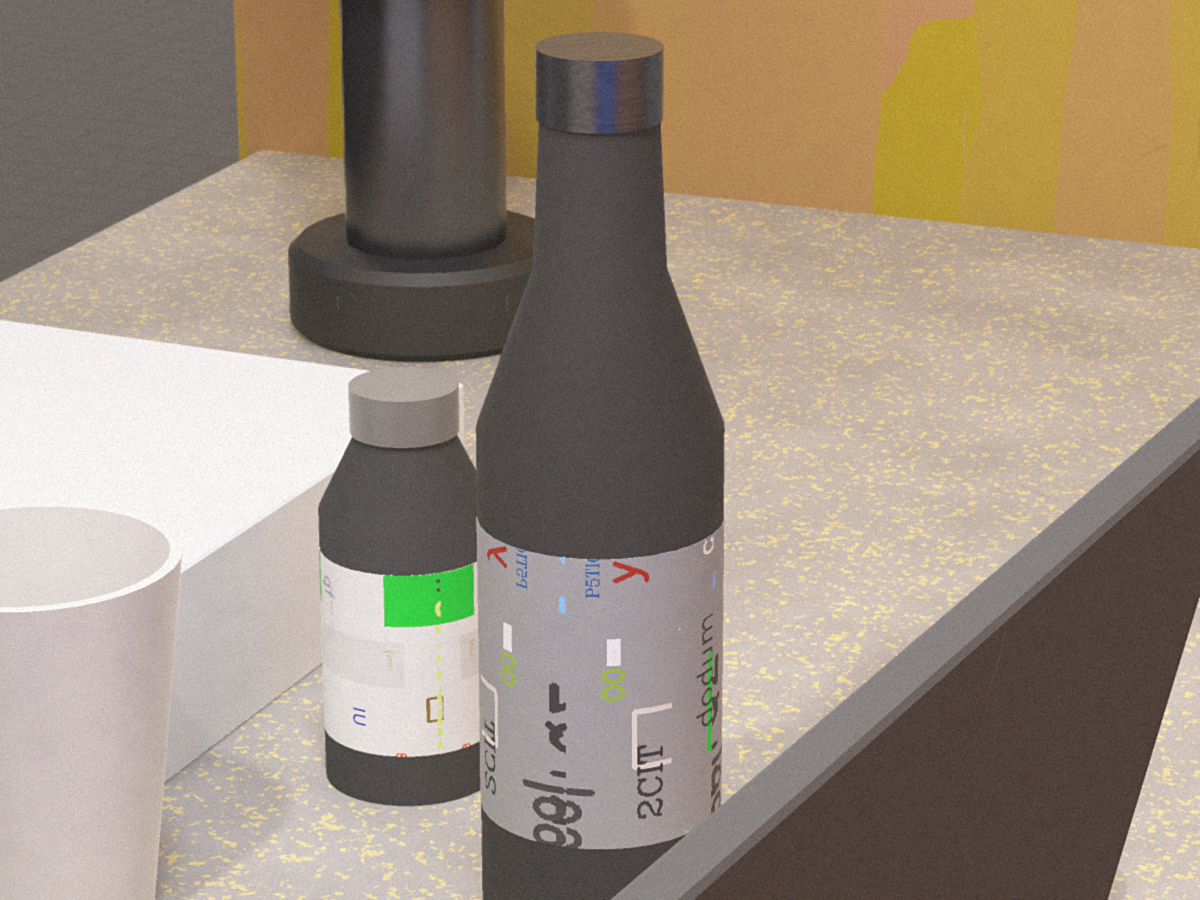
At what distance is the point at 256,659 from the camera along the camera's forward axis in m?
1.04

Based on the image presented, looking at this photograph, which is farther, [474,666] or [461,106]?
[461,106]

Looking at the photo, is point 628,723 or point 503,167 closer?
point 628,723

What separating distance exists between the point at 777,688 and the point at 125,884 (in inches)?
9.39

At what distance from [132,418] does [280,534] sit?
94 mm

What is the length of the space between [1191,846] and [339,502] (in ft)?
0.81

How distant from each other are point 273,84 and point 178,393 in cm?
53.1

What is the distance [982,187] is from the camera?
1534 mm

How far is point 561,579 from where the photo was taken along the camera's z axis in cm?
85.1

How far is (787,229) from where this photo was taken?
1.53 m

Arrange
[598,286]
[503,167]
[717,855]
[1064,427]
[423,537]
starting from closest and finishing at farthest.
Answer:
[717,855], [598,286], [423,537], [1064,427], [503,167]

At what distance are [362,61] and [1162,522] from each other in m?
0.77

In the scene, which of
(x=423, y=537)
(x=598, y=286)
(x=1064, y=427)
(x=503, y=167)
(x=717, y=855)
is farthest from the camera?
(x=503, y=167)

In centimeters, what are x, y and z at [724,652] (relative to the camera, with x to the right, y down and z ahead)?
(3.8, 6.1, 109.3)

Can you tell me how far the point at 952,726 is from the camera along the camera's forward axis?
0.55 m

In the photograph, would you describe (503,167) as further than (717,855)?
Yes

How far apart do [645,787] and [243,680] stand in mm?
205

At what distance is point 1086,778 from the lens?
2.121ft

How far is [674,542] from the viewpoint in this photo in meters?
0.85

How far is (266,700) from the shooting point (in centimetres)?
105.4

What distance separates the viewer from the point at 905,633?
1107 millimetres

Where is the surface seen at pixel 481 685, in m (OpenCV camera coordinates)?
(-0.029, 0.058, 0.883)

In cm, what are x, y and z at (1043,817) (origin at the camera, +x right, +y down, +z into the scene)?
(7.7, 6.4, 62.7)
